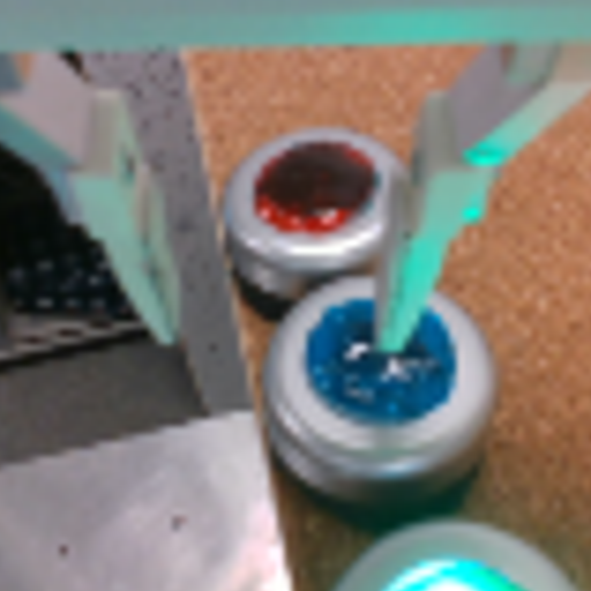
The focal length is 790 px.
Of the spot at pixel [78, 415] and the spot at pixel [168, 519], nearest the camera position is the spot at pixel [168, 519].
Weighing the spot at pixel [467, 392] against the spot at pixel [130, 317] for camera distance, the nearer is the spot at pixel [467, 392].
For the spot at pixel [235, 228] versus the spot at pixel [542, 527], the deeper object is the spot at pixel [235, 228].
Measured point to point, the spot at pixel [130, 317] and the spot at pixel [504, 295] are 1.483 m apart.
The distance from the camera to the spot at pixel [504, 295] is 0.281 m.
